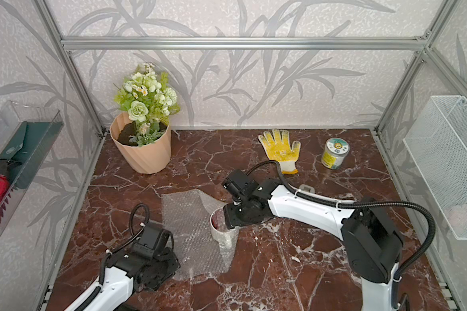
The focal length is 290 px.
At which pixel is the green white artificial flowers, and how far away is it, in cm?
(145, 94), 91.7 cm
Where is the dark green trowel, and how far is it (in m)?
(26, 146), 0.746 m
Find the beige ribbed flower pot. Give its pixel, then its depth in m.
(152, 159), 0.983 m
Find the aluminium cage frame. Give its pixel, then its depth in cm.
(70, 45), 94.9 cm
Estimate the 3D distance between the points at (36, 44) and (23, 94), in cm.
16.9
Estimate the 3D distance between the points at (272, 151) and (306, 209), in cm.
59.3
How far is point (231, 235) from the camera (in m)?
0.853
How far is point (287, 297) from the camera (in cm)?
81.6
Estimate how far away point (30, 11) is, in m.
0.839
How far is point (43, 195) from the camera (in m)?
0.910
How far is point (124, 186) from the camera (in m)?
1.053
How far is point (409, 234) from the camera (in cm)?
93.9
